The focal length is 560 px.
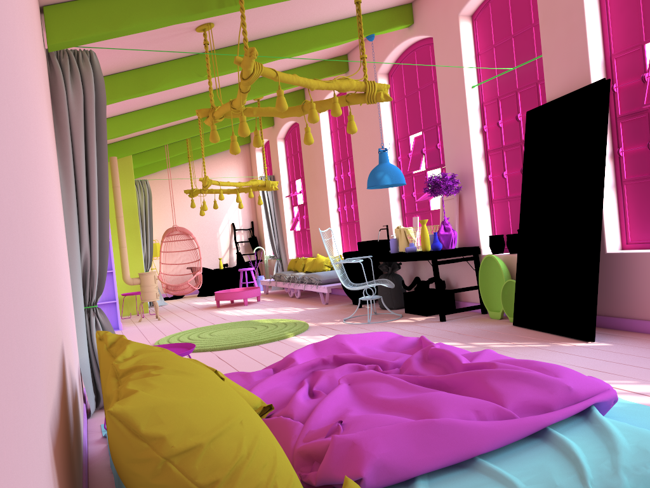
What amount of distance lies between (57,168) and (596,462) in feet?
12.3

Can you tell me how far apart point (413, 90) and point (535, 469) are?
22.7ft

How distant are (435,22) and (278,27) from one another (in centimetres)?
206

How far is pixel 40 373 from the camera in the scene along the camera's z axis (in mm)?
1201

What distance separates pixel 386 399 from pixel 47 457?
4.96 ft

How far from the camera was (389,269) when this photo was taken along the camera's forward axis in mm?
7967

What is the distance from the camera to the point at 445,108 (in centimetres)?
714

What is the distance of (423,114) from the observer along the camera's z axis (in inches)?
314

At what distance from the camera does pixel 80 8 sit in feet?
13.4

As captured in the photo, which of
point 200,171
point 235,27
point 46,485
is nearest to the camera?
point 46,485

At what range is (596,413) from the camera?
7.74 feet

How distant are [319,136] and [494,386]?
8.95 m

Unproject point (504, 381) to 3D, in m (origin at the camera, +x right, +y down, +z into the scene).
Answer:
(0.76, 0.56, 2.39)

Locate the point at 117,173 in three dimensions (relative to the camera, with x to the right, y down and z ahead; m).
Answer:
(-3.48, -1.29, 9.45)

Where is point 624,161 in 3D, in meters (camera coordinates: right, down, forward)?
(2.73, -0.81, 5.13)

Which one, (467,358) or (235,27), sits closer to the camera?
(467,358)

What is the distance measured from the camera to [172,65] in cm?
632

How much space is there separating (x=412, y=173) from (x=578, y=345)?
167 inches

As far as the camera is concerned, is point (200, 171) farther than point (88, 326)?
Yes

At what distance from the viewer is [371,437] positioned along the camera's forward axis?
6.26 feet

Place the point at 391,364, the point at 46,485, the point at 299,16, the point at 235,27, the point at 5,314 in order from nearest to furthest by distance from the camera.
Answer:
the point at 5,314
the point at 46,485
the point at 391,364
the point at 235,27
the point at 299,16

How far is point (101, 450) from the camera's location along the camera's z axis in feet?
10.8
